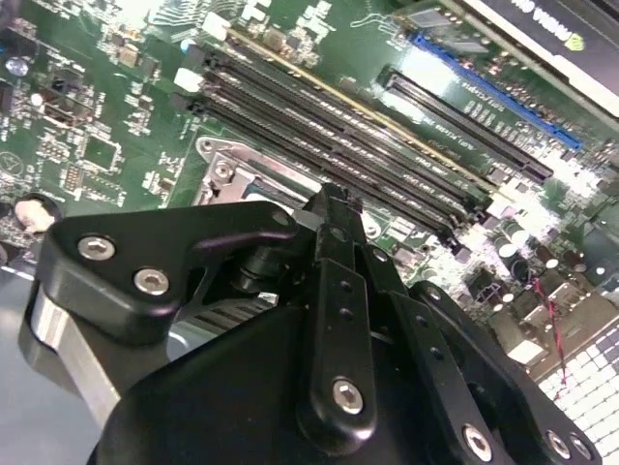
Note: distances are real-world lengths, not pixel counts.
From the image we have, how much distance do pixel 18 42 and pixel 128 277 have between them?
0.160m

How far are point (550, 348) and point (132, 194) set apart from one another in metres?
0.240

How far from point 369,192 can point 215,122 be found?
0.266 feet

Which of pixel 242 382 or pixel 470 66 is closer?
pixel 242 382

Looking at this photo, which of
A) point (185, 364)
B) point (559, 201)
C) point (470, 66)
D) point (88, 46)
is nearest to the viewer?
point (185, 364)

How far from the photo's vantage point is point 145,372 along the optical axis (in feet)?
0.214

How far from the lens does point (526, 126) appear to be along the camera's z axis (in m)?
0.175

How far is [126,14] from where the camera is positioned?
0.517ft

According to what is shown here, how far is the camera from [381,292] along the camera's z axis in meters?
0.104

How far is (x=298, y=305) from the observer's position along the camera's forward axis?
0.094 meters

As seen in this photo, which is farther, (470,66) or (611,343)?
(611,343)

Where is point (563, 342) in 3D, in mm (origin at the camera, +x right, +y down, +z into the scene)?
(136, 60, 202)

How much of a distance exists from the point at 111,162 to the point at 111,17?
0.065 metres

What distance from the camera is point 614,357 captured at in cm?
17.9

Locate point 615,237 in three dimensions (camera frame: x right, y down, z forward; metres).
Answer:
(0.154, 0.004, 0.190)

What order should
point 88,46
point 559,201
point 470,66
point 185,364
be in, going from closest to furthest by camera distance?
point 185,364, point 470,66, point 88,46, point 559,201

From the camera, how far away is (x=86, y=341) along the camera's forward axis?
0.065m

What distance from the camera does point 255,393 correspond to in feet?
0.208

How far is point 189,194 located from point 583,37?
0.168 meters

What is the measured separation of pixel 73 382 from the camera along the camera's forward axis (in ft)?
0.242

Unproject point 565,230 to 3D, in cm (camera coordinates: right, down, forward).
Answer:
(13.6, 0.0, 20.1)

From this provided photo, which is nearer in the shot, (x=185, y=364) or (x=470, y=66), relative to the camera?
(x=185, y=364)

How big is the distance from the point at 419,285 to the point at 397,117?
0.287 feet
